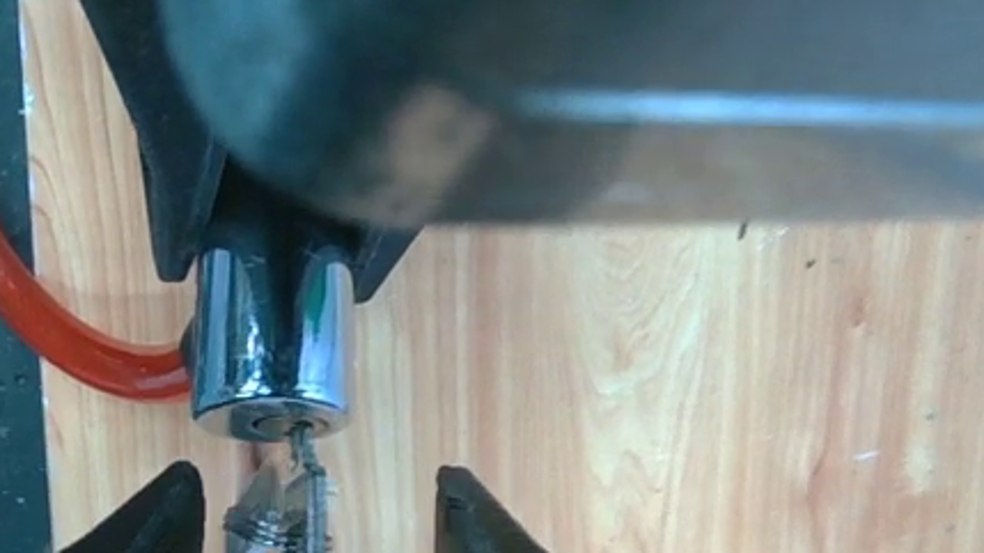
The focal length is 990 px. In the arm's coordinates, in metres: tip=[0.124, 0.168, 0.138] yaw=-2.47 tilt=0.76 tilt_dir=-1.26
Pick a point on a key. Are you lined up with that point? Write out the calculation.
Key: pixel (287, 515)
Where the gripper would land if lowered vertically: (321, 488)
Gap right in the picture: about -0.006 m
Gap up in the picture: about -0.004 m
Picture right, in the arm's axes = (cos(yaw), sin(yaw)) = (cos(-2.47), sin(-2.47)) = (-0.783, -0.622)
Picture up, in the arm's axes = (-sin(yaw), cos(yaw)) = (0.622, -0.783)
Move = gap right * picture right + gap up * picture up = -0.006 * (-0.783, -0.622) + (-0.004) * (0.622, -0.783) = (0.002, 0.007) m
Target = tip + move = (0.124, 0.168) + (0.002, 0.007) = (0.126, 0.175) m
Distance to move = sqrt(0.002^2 + 0.007^2) = 0.007 m
Lined up (within 0.02 m)? 0.007 < 0.02, so yes
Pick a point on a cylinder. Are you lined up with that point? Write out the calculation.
Cylinder: pixel (269, 354)
Where the gripper would land if lowered vertically: (321, 488)
Gap right in the picture: about -0.008 m
Gap up in the picture: about 0.020 m
Picture right, in the arm's axes = (cos(yaw), sin(yaw)) = (cos(-2.47), sin(-2.47)) = (-0.783, -0.622)
Picture up, in the arm's axes = (-sin(yaw), cos(yaw)) = (0.622, -0.783)
Move = gap right * picture right + gap up * picture up = -0.008 * (-0.783, -0.622) + 0.020 * (0.622, -0.783) = (0.019, -0.011) m
Target = tip + move = (0.124, 0.168) + (0.019, -0.011) = (0.143, 0.157) m
Distance to move = sqrt(0.019^2 + (-0.011)^2) = 0.022 m
Lined up (within 0.02 m)? 0.022 >= 0.02, so no
